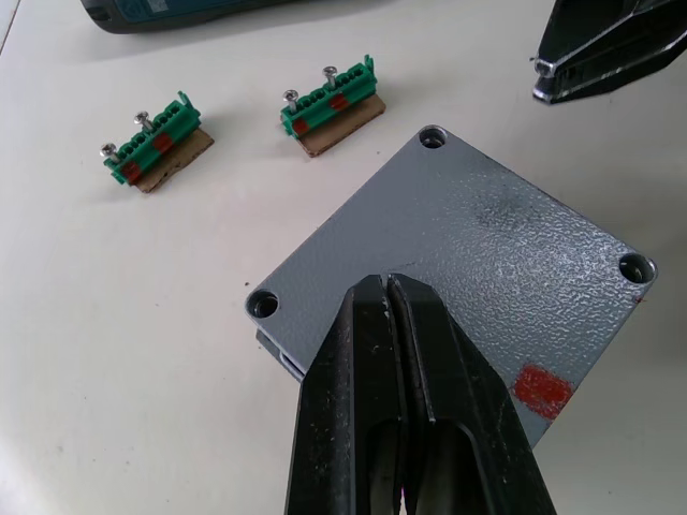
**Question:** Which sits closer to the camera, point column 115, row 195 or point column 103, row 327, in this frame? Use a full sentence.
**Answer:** Of point column 103, row 327 and point column 115, row 195, the one nearer the lens is point column 103, row 327.

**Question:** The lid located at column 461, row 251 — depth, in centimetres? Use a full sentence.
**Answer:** The range from the camera to the lid located at column 461, row 251 is 11.0cm.

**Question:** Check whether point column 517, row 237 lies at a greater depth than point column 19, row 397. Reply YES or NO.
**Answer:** NO.

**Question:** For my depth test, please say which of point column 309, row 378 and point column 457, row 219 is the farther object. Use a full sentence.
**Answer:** Of the pair point column 309, row 378 and point column 457, row 219, the one farther out is point column 457, row 219.

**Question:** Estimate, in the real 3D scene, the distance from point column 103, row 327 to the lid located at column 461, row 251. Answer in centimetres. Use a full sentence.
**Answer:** Taking depth into account, point column 103, row 327 and the lid located at column 461, row 251 are 14.5cm apart.

